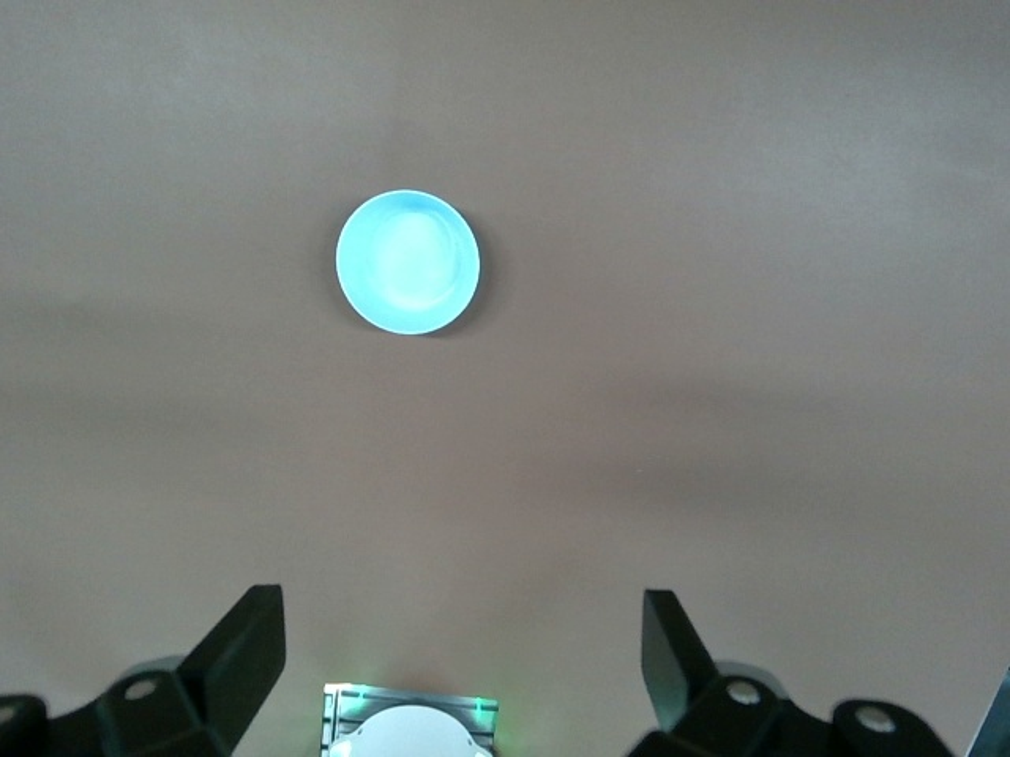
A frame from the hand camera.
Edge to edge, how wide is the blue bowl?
120 millimeters wide.
